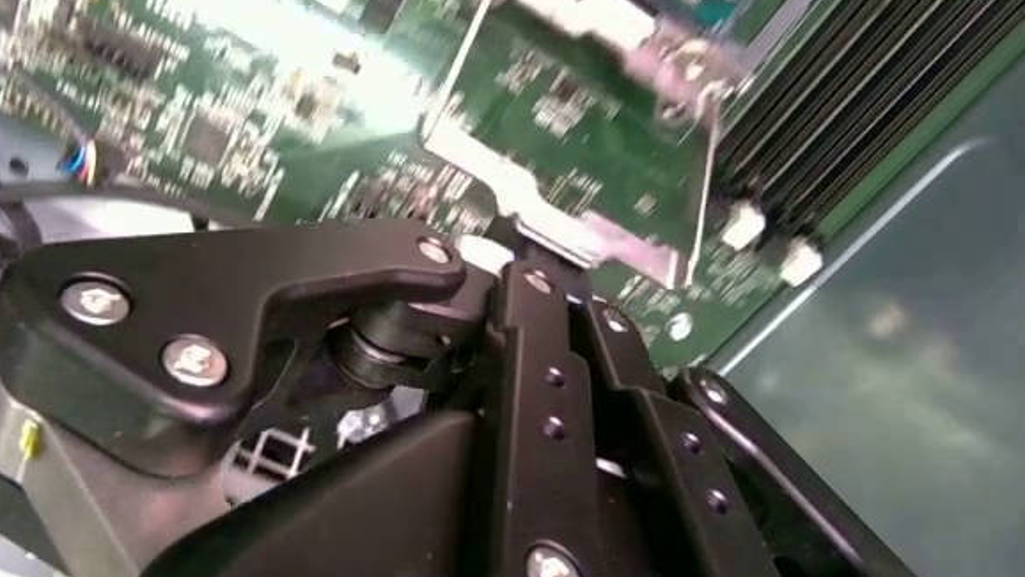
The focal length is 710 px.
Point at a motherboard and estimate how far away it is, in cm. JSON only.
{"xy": [642, 63], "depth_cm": 17.2}
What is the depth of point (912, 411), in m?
0.155
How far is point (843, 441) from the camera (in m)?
0.168
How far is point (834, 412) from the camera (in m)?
0.174
